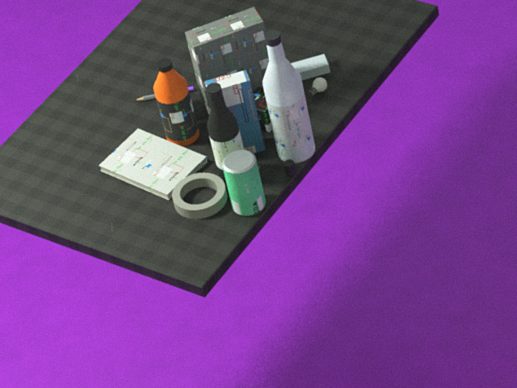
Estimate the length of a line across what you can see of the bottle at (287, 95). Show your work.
Real size ≈ 7.4 cm
Edge pixels: (267, 100), (304, 92)
Apparent size = sqrt((304 - 267)^2 + (100 - 92)^2) = 38 px
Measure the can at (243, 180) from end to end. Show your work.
Real size ≈ 13.2 cm
Edge pixels: (236, 150), (251, 214)
Apparent size = sqrt((251 - 236)^2 + (214 - 150)^2) = 66 px
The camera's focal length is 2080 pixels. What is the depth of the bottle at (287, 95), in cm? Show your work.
Depth = focal length * real size / apparent size = 2080 * 7.4 / 38 = 405.1 cm
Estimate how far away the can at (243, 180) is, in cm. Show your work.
Depth = focal length * real size / apparent size = 2080 * 13.2 / 66 = 416.0 cm
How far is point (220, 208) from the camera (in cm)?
410.3
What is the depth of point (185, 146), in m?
4.258
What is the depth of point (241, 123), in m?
4.150
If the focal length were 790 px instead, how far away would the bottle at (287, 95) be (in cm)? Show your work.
Depth = focal length * real size / apparent size = 790 * 7.4 / 38 = 153.8 cm
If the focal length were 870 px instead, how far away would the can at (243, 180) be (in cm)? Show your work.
Depth = focal length * real size / apparent size = 870 * 13.2 / 66 = 174.0 cm
